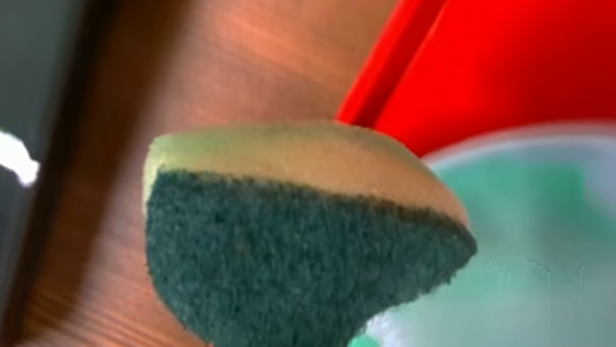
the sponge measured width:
4.2 centimeters.
